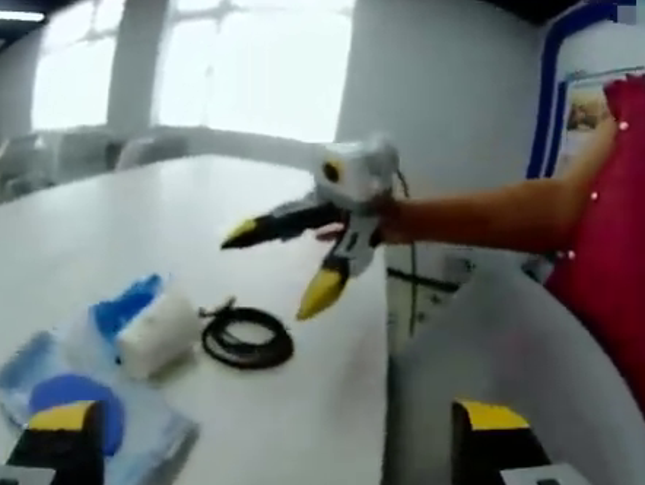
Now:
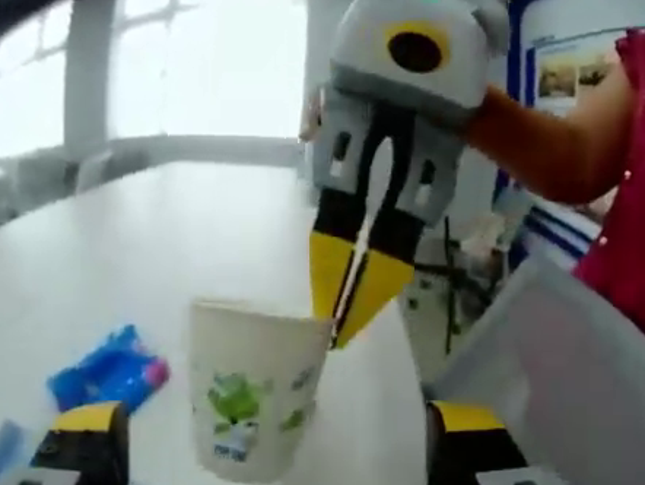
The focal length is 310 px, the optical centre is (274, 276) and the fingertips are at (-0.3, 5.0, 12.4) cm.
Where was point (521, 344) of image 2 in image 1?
[471, 329]
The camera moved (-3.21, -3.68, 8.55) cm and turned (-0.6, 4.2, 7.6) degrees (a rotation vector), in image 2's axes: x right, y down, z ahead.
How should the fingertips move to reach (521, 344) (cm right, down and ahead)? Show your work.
In image 1: (471, 329)
Lens distortion: too large to triangulate
Estimated depth ≈ 21.9 cm
Right of the camera ≈ 23.4 cm
Down from the camera ≈ 6.4 cm
From the fingertips = (right, down, depth) − fingertips = (23.4, 6.4, 21.9) − (-0.3, 5.0, 12.4) = (23.7, 1.4, 9.5) cm
Between the fingers? no
